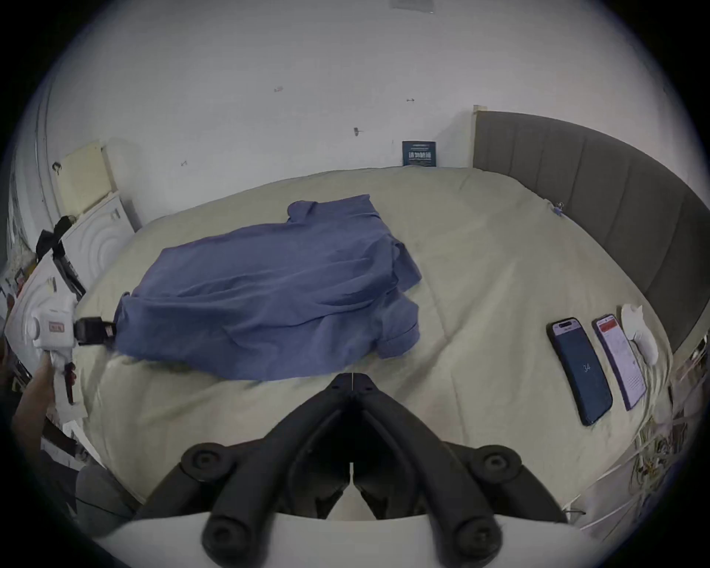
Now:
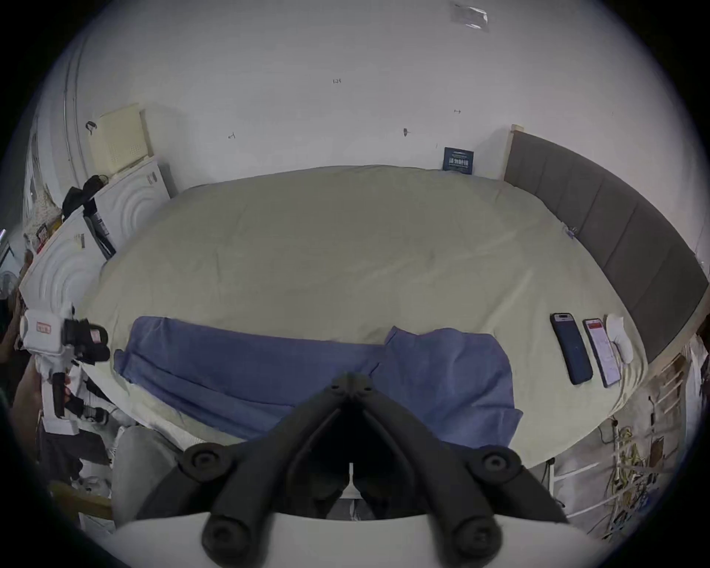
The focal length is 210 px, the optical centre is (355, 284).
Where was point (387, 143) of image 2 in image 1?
[338, 147]
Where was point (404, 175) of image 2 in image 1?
[356, 177]
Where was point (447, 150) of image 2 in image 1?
[405, 144]
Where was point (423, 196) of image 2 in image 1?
[372, 194]
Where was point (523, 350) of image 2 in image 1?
[506, 393]
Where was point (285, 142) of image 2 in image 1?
[234, 162]
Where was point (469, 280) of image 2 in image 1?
[417, 293]
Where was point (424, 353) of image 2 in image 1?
hidden
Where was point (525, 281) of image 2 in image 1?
[505, 280]
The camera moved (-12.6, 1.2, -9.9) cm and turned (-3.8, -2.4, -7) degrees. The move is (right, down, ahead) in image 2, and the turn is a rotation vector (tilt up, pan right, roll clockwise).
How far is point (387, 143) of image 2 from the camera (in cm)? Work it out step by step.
Match in image 1: (338, 147)
Lens distortion: too large to triangulate
Depth by eye ≈ 92.8 cm
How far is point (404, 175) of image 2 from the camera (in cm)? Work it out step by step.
Match in image 1: (356, 177)
Lens distortion: too large to triangulate
Depth by eye ≈ 82.4 cm
